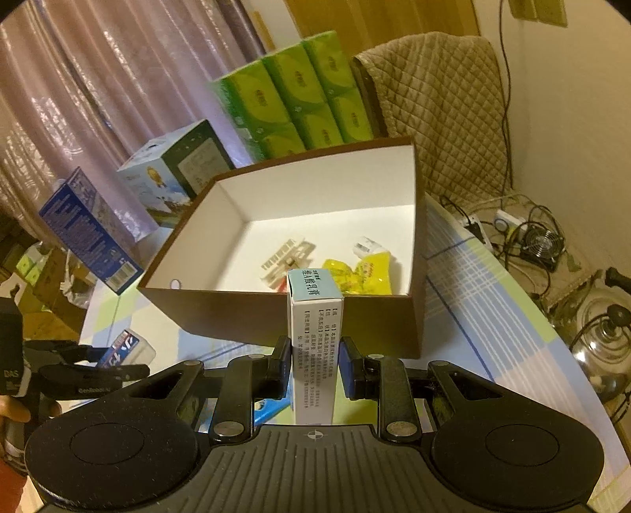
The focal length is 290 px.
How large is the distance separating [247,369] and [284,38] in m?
0.845

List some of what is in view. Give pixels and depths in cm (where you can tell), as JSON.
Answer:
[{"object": "small white tube", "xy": [366, 245], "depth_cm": 36.6}, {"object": "pot lid", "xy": [606, 336]}, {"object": "floss box", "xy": [125, 349], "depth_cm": 28.2}, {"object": "fan", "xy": [540, 241], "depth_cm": 60.1}]

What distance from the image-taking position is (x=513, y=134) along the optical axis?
0.660 metres

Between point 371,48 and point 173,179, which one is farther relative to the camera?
point 371,48

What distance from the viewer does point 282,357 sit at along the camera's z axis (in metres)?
0.106

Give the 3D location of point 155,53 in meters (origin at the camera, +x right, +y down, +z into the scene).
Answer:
(-0.765, -1.048, 0.959)

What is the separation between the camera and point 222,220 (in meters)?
0.499

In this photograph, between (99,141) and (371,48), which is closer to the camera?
(371,48)

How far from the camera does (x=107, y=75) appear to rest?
2.980 ft

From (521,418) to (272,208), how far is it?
1.625 feet

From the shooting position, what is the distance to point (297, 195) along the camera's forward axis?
18.46 inches

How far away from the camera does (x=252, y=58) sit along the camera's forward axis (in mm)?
1092

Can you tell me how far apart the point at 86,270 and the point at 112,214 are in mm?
542

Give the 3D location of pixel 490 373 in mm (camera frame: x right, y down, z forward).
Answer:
(172, 98, 241)

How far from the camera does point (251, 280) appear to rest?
1.475 ft

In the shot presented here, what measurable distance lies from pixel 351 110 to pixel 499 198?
52.0 cm

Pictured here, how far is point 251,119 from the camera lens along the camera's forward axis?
0.444 metres

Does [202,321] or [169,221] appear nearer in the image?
[202,321]
